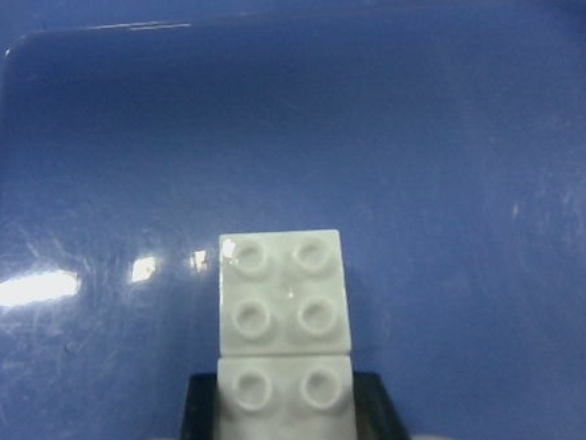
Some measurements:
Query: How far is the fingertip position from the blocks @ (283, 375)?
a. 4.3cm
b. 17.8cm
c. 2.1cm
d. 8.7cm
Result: c.
